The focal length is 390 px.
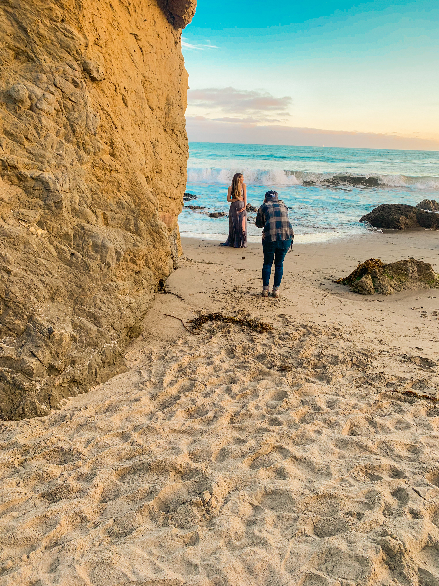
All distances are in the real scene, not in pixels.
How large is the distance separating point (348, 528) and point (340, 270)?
6506 millimetres

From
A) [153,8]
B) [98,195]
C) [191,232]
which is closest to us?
[98,195]

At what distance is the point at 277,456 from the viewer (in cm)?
276

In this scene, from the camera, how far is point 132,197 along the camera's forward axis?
4.40 metres

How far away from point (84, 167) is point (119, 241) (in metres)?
0.80

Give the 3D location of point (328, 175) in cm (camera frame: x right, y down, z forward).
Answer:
(962, -1040, 3472)

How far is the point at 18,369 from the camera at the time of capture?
3131 millimetres

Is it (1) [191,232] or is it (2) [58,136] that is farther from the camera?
(1) [191,232]

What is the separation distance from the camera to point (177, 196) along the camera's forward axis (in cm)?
671

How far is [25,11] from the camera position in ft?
11.1

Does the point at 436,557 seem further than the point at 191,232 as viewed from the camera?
No

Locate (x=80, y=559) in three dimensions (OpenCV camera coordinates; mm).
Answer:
(-687, 1313, 1938)

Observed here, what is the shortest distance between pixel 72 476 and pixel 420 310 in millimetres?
5295

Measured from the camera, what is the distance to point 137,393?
3.55 metres

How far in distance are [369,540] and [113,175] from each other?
3841 mm

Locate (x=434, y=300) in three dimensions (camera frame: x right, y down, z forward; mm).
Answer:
(3466, 113, 6332)

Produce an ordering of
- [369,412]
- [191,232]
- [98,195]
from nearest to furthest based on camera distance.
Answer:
[369,412] → [98,195] → [191,232]

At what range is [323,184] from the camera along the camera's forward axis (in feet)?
94.4

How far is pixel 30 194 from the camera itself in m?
3.47

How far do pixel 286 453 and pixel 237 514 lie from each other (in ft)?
2.17

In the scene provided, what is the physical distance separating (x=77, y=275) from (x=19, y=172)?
1012 mm

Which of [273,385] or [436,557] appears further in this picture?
[273,385]

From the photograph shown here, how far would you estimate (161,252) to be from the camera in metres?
4.96
